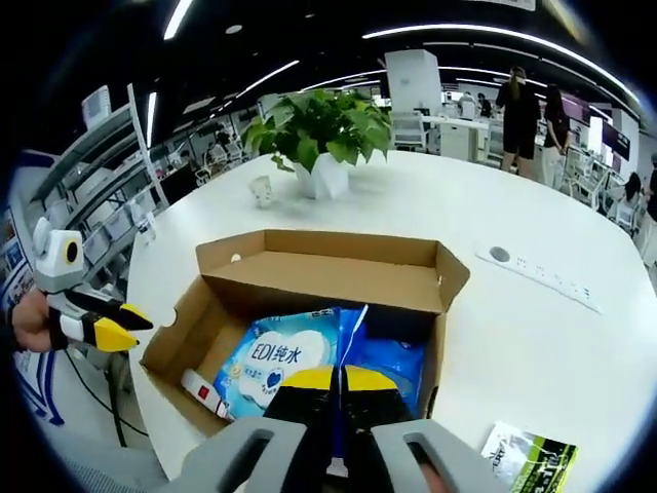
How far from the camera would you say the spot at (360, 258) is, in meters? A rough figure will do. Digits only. 0.32
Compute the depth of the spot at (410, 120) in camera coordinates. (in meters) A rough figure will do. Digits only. 2.41
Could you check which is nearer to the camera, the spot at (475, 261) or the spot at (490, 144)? spot at (475, 261)
